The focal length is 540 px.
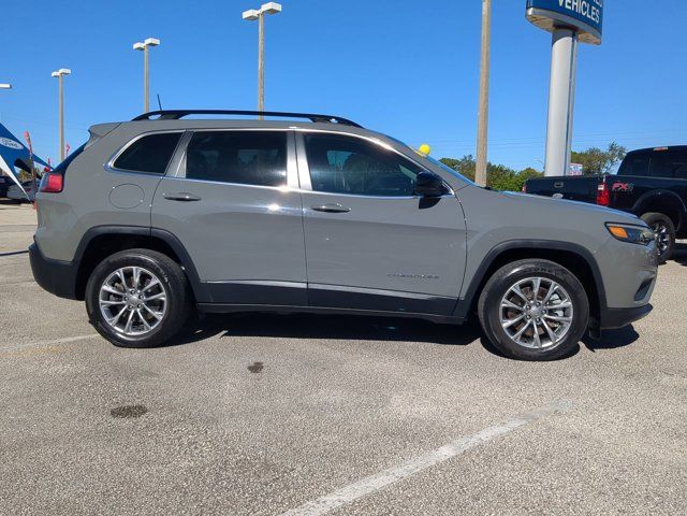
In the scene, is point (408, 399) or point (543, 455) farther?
point (408, 399)

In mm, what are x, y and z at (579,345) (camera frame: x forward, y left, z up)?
(4664, -2017, -749)

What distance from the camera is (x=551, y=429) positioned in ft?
10.0

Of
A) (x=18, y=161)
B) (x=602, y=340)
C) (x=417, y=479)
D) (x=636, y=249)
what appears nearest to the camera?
(x=417, y=479)

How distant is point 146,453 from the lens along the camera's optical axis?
9.08ft

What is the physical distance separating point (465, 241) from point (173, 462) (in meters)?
2.50

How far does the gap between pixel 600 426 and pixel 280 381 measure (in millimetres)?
2015

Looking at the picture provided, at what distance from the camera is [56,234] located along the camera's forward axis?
4.43 m

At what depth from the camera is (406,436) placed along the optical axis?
9.71ft

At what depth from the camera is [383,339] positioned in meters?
4.75

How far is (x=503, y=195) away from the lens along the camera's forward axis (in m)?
4.21

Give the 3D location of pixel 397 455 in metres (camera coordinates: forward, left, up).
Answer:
(2.76, -0.27, -1.00)

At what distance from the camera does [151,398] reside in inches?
136

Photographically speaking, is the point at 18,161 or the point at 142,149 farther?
the point at 18,161

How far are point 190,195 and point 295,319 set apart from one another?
1.78 metres

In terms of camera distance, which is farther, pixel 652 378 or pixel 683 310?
pixel 683 310

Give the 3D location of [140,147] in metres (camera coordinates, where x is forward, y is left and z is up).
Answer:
(4.43, 1.65, 0.89)

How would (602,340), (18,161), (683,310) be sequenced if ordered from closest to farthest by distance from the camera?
1. (602,340)
2. (683,310)
3. (18,161)

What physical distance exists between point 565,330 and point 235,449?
8.63ft

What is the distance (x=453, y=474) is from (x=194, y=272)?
2589mm

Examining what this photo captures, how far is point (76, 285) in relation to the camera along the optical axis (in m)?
4.49

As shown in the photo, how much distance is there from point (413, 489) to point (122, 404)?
6.26 ft

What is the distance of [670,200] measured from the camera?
9.13 meters
